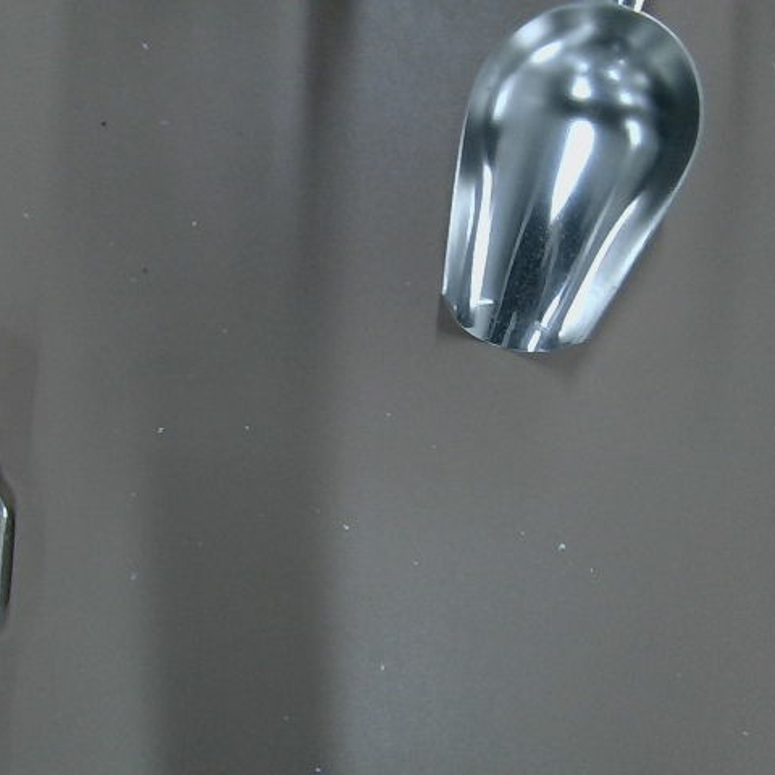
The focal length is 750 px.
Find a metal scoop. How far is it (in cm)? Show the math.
Position in the image: (582, 120)
Edges: (458, 150), (671, 196)
Span in pixels = sqrt((671 - 458)^2 + (196 - 150)^2) = 218 px
Actual span ≈ 9.3 cm
Distance from the camera = focal length * actual span / span in pixels = 750 * 9.3 / 218 = 32.0 cm
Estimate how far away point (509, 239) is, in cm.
33.4
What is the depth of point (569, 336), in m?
0.33
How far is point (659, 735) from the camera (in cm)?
35.1
